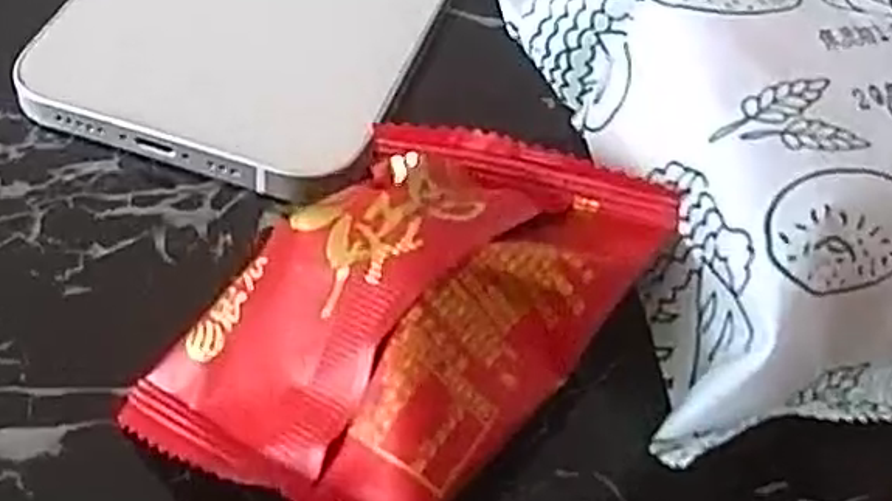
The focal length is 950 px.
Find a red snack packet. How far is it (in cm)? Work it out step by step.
Location: (508, 301)
Endpoints: (292, 216), (523, 422)
Apparent size = sqrt((523 - 292)^2 + (422 - 216)^2) = 310 px
Physical size ≈ 4.3 cm
Distance from the camera = focal length * physical size / apparent size = 950 * 4.3 / 310 = 13.2 cm
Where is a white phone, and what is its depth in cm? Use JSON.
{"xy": [248, 42], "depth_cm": 17.5}
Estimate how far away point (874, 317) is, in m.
0.132
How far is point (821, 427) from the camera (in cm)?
15.2
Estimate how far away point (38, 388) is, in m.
0.139
